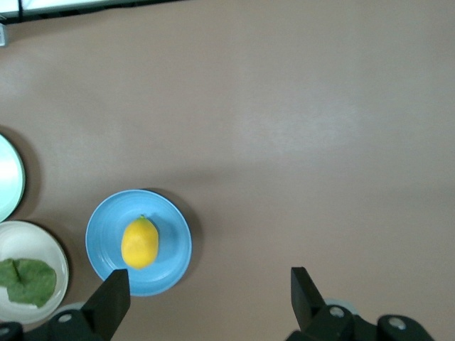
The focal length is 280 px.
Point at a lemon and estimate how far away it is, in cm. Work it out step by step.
Position in the image: (139, 242)
Opposite edges: (140, 217), (140, 268)
Apparent size = 268 − 217 = 51 px
Real size ≈ 8.8 cm
Distance = focal length × real size / apparent size = 280 × 8.8 / 51 = 48.3 cm
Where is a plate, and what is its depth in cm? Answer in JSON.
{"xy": [105, 228], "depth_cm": 52.0}
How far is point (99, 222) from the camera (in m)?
0.515
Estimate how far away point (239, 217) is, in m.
0.510
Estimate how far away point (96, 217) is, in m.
0.511
